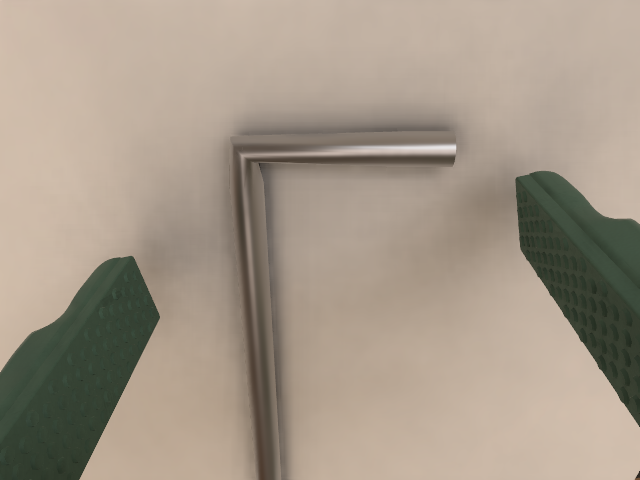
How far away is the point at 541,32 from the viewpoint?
5.40 inches

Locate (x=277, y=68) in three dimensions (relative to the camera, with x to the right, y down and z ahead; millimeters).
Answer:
(-11, -46, 143)

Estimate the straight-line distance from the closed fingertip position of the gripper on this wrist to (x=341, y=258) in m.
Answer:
0.024

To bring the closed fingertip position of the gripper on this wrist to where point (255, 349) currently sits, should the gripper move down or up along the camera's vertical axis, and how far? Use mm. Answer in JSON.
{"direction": "down", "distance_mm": 33}

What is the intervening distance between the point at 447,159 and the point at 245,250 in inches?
2.50

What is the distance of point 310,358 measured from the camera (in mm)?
188

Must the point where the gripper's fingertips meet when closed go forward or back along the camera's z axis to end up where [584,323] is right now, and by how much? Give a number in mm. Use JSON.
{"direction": "back", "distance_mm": 43}

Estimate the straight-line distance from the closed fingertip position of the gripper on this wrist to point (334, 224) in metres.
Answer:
0.020

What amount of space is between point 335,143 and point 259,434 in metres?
0.112

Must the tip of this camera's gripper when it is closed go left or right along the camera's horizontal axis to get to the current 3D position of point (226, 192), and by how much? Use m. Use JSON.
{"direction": "left", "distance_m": 0.029}

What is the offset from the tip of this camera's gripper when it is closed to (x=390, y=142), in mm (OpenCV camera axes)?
(18, -30, -4)

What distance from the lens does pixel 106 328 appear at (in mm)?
128

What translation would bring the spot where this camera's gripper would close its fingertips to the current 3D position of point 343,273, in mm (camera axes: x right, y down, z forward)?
(6, 7, 25)

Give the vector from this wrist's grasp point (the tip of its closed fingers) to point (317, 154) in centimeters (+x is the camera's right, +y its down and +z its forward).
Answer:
(-0.2, -2.7, -0.3)

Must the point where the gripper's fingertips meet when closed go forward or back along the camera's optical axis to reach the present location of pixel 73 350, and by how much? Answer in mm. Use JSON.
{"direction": "back", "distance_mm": 33}

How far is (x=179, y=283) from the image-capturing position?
0.175m

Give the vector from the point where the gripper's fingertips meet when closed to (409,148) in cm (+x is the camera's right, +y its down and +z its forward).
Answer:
(2.3, -2.8, -0.4)

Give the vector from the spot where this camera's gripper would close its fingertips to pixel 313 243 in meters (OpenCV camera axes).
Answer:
(-0.003, -0.002, 0.021)

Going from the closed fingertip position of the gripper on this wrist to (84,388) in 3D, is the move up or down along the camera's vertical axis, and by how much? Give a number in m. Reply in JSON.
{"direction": "down", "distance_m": 0.029}
